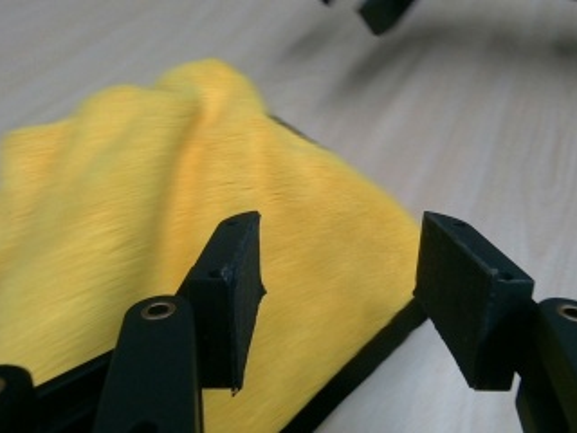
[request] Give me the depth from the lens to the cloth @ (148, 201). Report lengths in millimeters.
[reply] Roughly 207mm
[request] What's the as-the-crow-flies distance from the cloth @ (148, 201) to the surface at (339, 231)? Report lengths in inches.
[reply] Roughly 4.0in
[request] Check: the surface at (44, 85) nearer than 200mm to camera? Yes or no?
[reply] No
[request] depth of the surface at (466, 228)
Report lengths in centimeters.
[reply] Roughly 8.9cm
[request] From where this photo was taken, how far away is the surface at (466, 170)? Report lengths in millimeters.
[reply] Roughly 237mm
